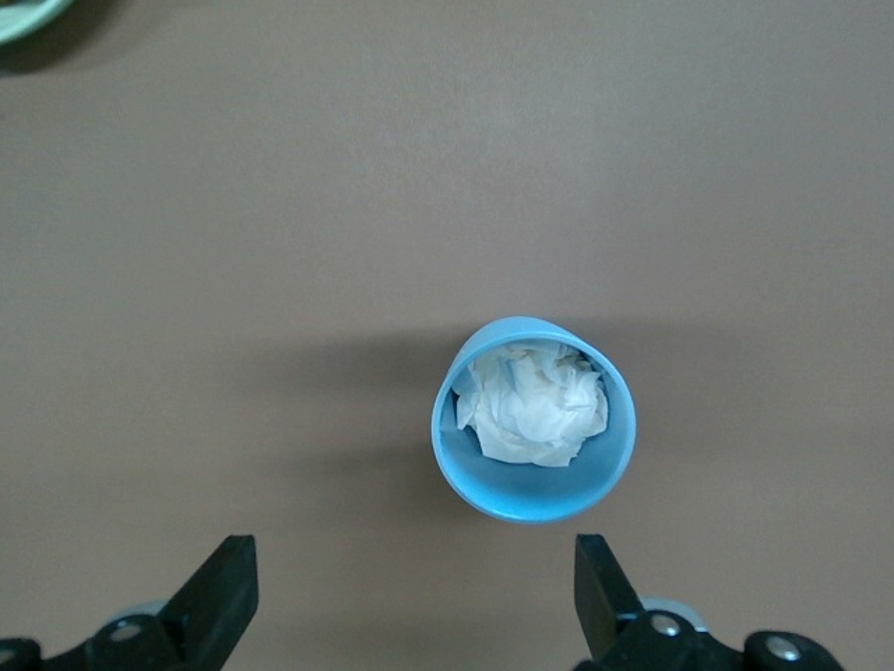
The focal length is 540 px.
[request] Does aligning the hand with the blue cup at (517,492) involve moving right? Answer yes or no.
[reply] yes
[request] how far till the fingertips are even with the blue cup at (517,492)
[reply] roughly 68 mm
